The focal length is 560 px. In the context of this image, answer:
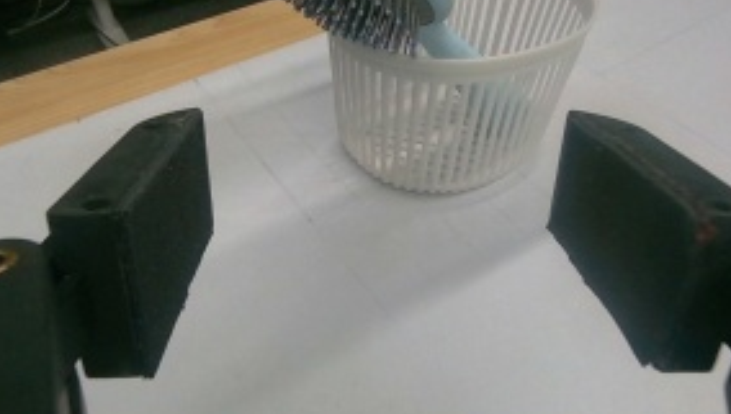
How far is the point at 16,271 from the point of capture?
6.9 cm

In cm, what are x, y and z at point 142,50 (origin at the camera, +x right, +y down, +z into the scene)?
(-17.6, -12.4, 43.2)

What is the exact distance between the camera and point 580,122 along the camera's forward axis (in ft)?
0.337

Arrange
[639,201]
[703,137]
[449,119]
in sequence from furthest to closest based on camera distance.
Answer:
[703,137] > [449,119] > [639,201]

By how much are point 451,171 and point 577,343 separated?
0.103 m

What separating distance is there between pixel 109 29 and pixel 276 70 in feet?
4.518

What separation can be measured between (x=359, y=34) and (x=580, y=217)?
0.525ft

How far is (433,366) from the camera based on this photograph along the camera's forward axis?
24.9 cm

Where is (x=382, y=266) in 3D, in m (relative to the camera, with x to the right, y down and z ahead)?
(0.008, 0.030, 0.283)

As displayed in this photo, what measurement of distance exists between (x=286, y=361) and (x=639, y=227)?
190mm

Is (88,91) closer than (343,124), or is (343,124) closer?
(343,124)

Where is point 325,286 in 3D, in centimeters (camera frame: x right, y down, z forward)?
(-2.0, 3.9, 27.4)

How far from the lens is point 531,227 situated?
303 millimetres

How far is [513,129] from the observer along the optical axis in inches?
11.39

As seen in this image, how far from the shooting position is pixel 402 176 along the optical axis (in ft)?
0.995

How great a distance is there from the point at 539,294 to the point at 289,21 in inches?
12.20

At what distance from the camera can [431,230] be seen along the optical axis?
29.9cm

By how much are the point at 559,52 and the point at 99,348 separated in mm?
240

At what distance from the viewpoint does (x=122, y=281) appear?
75mm

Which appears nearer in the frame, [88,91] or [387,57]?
[387,57]

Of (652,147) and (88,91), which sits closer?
(652,147)

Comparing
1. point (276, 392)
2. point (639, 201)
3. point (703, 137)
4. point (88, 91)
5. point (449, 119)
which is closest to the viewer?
point (639, 201)

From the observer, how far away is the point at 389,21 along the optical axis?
8.95 inches
